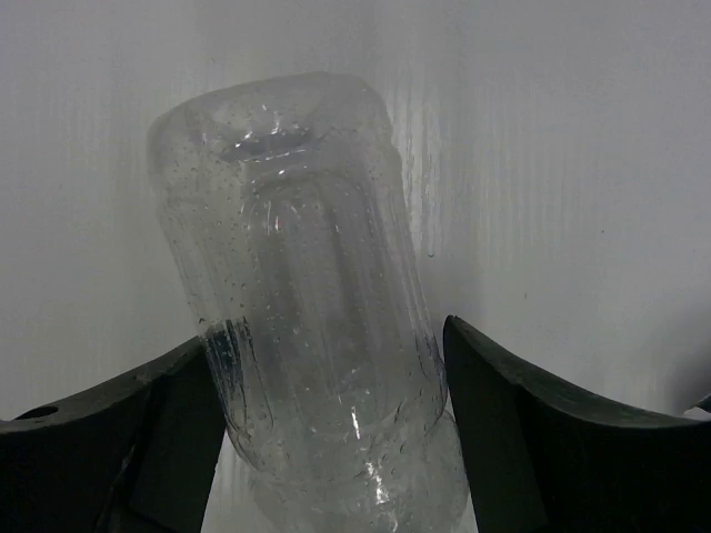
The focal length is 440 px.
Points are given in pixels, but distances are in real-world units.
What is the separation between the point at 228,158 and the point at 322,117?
3.5 centimetres

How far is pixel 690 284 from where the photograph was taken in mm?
166

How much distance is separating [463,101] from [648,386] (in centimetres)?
13.1

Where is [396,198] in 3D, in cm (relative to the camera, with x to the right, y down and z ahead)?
(1.4, -2.5, 15.7)

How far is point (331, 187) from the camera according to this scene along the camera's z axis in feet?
0.48

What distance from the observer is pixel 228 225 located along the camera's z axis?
0.467 feet

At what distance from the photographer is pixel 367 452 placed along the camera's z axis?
0.479 feet

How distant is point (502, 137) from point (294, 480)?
0.14m

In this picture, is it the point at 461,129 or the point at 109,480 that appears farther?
the point at 461,129

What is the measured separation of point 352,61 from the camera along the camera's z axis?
15.9 cm

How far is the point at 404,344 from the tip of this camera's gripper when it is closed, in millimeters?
23

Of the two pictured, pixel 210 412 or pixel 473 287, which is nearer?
pixel 210 412

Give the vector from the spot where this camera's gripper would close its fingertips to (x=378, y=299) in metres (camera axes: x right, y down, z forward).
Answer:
(0.012, -0.009, 0.001)

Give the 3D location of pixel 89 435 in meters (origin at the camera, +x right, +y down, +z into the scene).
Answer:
(-0.041, 0.025, 0.066)

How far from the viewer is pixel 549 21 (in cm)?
16.0

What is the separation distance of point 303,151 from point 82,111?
0.287 ft

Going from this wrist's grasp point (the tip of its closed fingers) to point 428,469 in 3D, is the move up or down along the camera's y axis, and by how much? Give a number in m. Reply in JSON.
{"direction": "down", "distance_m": 0.051}

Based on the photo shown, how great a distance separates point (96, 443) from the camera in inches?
2.67

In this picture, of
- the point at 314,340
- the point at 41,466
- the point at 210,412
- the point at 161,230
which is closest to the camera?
the point at 41,466

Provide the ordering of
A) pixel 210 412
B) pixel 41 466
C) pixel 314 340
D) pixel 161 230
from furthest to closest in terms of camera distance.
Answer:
pixel 161 230 → pixel 314 340 → pixel 210 412 → pixel 41 466

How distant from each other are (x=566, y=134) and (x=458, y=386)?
0.337 ft

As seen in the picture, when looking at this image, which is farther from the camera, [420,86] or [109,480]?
[420,86]

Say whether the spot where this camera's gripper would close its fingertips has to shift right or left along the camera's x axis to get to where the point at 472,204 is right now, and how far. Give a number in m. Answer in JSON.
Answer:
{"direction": "right", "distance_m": 0.048}

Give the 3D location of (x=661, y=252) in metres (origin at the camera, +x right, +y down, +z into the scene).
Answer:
(0.116, -0.007, 0.165)

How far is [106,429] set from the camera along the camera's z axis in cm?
7.0

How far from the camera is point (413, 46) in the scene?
16.0 centimetres

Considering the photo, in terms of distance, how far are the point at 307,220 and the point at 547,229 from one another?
0.09m
